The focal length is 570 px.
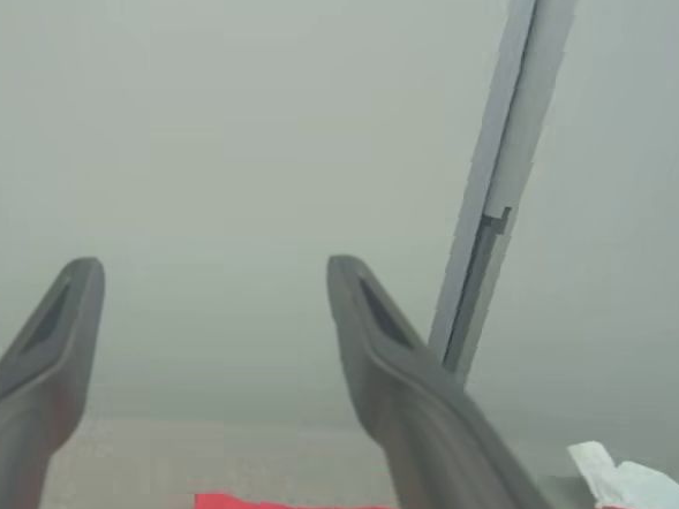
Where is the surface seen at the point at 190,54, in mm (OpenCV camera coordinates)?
(-156, -214, 576)

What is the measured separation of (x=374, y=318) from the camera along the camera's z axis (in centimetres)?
9.2

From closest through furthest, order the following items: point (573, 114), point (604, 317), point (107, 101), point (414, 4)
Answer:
point (107, 101), point (414, 4), point (573, 114), point (604, 317)

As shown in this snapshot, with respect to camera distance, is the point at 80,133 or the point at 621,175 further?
the point at 621,175

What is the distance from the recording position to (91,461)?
1.178ft

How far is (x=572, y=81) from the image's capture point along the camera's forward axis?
2.329 feet

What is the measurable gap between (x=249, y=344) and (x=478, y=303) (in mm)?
303

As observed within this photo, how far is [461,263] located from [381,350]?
2.254 feet

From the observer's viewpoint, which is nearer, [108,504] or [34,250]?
[108,504]

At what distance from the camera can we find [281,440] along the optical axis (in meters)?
0.436

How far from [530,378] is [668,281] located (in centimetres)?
21.8

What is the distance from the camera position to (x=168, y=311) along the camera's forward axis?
0.660 m

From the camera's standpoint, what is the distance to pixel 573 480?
1.539 feet

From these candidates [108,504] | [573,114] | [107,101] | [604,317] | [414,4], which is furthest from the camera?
[604,317]

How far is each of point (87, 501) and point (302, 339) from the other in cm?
41.4

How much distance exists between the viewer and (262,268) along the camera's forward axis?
0.677 meters

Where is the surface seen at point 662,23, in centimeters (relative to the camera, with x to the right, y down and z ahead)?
(36.6, -26.7, 71.1)

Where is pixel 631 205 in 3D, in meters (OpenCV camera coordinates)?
(0.359, -0.063, 0.784)

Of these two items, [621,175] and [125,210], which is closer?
[125,210]

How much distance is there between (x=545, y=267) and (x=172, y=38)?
21.40 inches

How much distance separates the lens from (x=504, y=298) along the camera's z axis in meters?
0.789

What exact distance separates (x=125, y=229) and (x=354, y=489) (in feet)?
1.254

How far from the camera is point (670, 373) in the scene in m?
0.891
